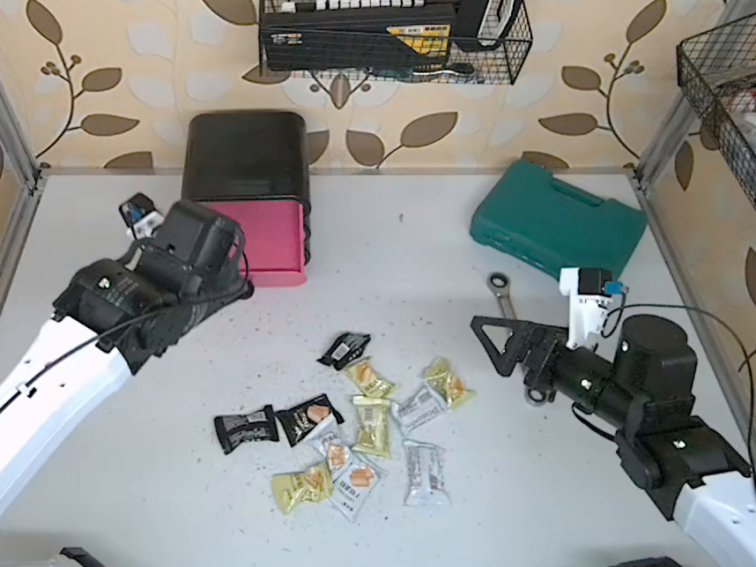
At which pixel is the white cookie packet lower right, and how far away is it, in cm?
(426, 487), 84.6 cm
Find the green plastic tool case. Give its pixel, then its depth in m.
(541, 220), 1.089 m
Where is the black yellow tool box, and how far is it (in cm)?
(436, 33), 83.3 cm
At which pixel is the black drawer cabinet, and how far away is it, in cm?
(232, 155), 107.3 cm
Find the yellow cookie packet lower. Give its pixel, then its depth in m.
(292, 488), 0.837 m
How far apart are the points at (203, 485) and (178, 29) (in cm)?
68.3
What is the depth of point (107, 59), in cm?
106.8
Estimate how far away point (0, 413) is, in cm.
44.3
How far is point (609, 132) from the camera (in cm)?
119.5
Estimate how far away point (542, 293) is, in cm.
105.3
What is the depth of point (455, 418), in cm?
92.0
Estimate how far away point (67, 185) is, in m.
1.227
